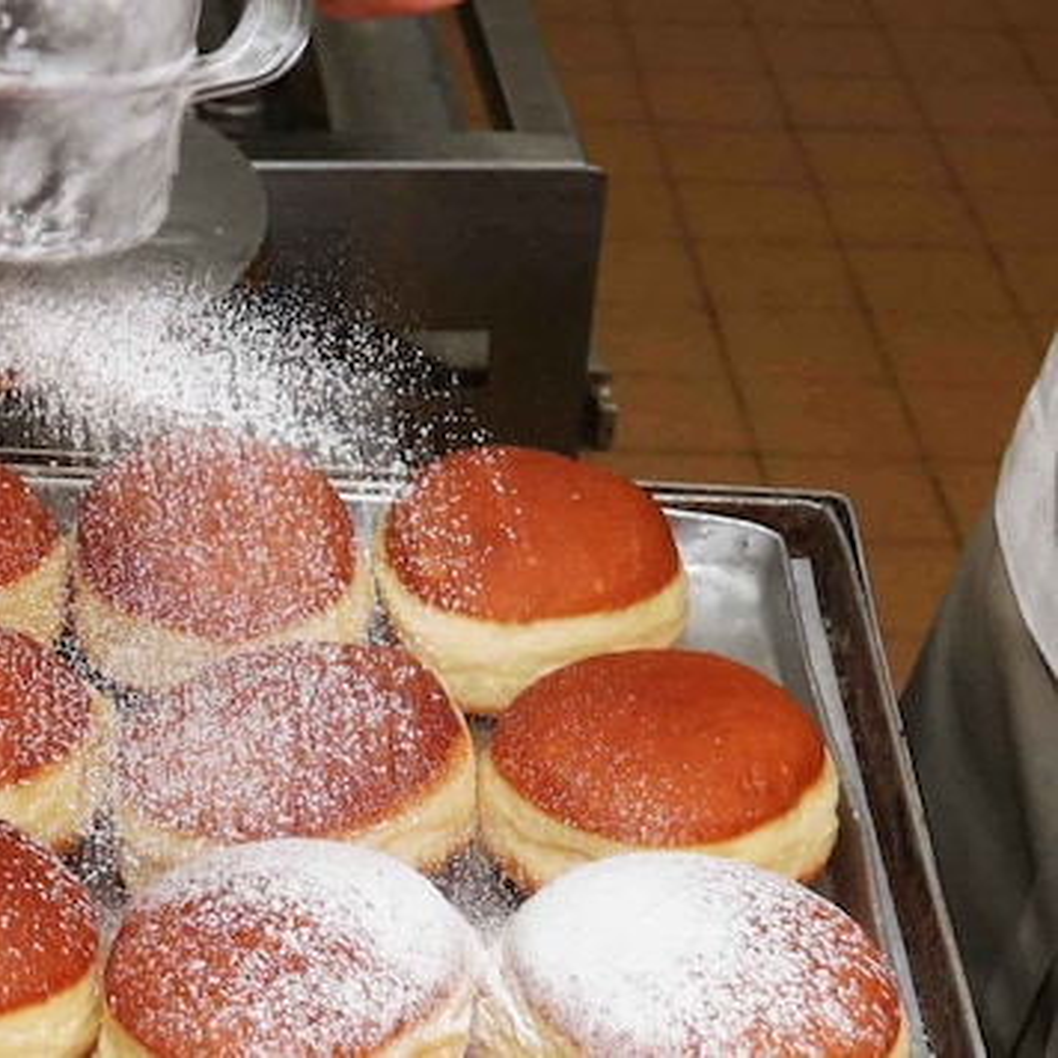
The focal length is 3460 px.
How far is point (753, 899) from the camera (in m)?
0.812
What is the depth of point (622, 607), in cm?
92.8
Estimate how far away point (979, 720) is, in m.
0.975
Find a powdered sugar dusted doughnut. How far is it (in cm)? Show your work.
Position in the image: (295, 759)
Endpoints: (117, 774), (471, 744)
Size in the image = sqrt((471 - 117)^2 + (774 - 744)^2) = 355 px
True size ≈ 8.9 cm
Depth = focal length * true size / size in the image = 3460 * 8.9 / 355 = 86.7 cm
